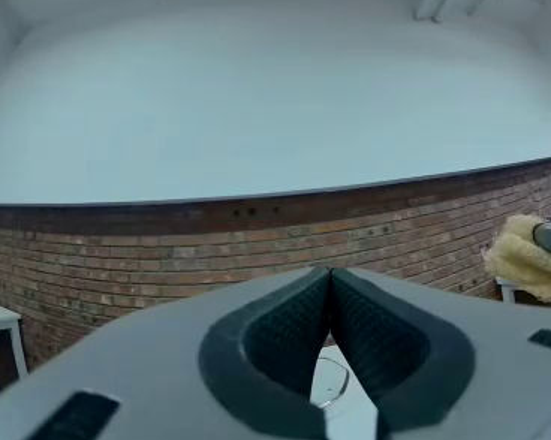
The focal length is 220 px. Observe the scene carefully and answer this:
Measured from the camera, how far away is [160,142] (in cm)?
102.0

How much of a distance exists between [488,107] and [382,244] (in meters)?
1.279

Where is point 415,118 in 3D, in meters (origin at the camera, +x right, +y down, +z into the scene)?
(0.767, -0.535, 0.999)

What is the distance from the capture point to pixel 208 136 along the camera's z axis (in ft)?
3.335

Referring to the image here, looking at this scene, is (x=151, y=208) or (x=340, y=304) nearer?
(x=340, y=304)

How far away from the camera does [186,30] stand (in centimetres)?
110.7

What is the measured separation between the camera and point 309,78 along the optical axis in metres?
1.041

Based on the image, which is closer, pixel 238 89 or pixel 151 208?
pixel 238 89

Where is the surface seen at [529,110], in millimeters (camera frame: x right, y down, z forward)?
(2070, -774, 979)

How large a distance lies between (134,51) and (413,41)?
6.350 feet

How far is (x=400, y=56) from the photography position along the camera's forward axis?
1.053 meters

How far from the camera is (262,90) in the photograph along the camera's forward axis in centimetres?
103.9

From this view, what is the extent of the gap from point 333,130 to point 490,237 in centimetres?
118.5

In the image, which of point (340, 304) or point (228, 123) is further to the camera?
point (228, 123)

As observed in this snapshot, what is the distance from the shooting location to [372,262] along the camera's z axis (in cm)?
105.9

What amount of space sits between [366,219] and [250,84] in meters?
0.923

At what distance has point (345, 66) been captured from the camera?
104.8 centimetres
